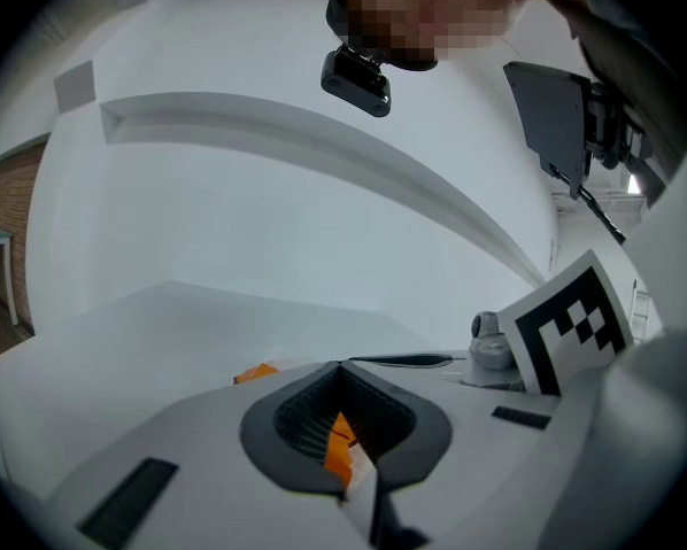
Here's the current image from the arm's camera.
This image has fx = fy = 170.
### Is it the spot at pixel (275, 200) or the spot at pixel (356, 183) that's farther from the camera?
the spot at pixel (356, 183)

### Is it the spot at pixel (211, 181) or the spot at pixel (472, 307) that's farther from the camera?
the spot at pixel (472, 307)

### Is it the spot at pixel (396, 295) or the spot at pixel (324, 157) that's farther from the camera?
the spot at pixel (396, 295)

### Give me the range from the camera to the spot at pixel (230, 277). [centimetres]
63.1 cm

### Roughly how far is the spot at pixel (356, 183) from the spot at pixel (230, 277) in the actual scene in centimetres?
69.7 cm

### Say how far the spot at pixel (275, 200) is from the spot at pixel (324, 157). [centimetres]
29.2 cm

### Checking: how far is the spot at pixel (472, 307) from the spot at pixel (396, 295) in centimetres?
95.0 cm

